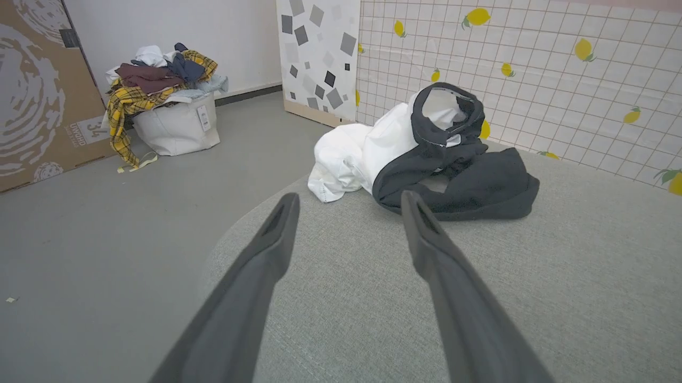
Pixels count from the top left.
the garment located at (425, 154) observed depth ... 13 inches
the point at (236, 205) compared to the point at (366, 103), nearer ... The point at (236, 205)
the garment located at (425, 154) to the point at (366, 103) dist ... 39 inches
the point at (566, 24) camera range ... 28 inches
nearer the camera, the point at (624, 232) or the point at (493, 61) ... The point at (624, 232)
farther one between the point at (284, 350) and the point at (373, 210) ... The point at (373, 210)
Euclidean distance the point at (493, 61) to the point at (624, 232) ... 30 inches
